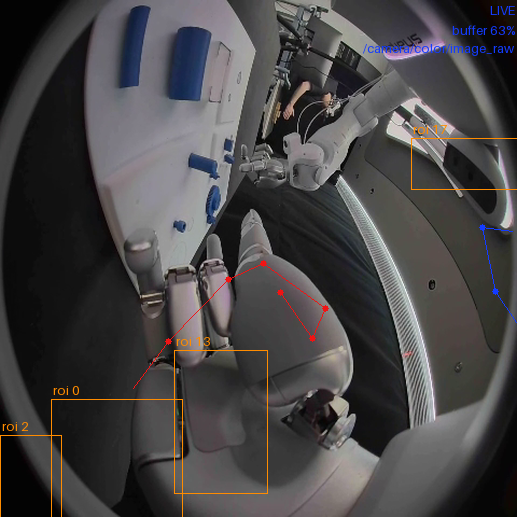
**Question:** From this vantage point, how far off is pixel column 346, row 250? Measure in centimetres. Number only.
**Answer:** 140.7

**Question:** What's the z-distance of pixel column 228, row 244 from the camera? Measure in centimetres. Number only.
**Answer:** 82.0

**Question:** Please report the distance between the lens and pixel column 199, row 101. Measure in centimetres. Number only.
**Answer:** 14.5

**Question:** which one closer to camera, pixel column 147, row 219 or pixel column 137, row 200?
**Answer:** pixel column 137, row 200

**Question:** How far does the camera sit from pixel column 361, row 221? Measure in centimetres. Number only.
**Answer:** 206.8

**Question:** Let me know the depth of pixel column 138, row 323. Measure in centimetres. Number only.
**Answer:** 14.7

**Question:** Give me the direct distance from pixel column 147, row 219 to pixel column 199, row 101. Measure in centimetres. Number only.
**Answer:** 14.7

